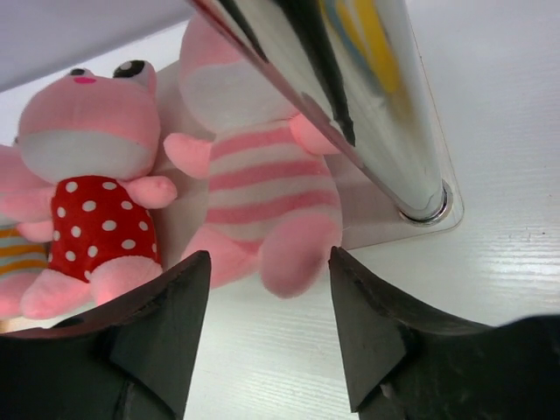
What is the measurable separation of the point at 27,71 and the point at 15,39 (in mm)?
86

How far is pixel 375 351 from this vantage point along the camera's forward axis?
3.12 inches

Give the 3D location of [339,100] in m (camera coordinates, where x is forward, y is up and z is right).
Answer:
(0.065, 0.021, 0.011)

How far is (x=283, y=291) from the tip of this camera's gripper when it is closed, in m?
0.018

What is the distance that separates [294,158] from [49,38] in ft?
1.551

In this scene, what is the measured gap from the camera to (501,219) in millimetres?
235

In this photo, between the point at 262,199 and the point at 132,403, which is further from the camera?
the point at 262,199

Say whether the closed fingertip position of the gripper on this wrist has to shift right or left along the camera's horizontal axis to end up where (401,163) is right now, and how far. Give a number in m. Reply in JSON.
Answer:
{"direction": "right", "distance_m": 0.041}

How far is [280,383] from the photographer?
0.291 metres

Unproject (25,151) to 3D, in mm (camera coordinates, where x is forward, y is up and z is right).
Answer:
(243, 43, -182)

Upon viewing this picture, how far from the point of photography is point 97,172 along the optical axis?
24.2cm

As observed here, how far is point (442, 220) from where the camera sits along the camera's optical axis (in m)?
0.192

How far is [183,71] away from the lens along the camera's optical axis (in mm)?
194

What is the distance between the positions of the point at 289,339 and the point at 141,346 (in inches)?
9.16

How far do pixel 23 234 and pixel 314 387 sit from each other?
29.4 cm

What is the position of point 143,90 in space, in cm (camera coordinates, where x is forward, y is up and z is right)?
(25.8, 9.2, -10.4)

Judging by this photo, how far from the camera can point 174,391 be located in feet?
0.325

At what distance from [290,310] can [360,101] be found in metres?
0.251

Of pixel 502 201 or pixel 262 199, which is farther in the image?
pixel 502 201

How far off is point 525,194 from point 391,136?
198mm

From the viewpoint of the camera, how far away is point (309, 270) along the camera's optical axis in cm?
15.6

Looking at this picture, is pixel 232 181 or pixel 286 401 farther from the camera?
pixel 286 401

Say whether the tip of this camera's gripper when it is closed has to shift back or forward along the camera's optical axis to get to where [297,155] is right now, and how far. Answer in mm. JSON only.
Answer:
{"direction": "forward", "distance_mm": 24}

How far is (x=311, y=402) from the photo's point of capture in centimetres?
27.6

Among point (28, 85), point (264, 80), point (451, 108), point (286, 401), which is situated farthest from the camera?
point (28, 85)

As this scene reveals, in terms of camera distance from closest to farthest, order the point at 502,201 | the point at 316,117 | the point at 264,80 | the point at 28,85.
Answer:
1. the point at 316,117
2. the point at 264,80
3. the point at 502,201
4. the point at 28,85

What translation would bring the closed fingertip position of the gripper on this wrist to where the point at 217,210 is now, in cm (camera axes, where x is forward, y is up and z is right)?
(4.4, 2.0, -3.1)
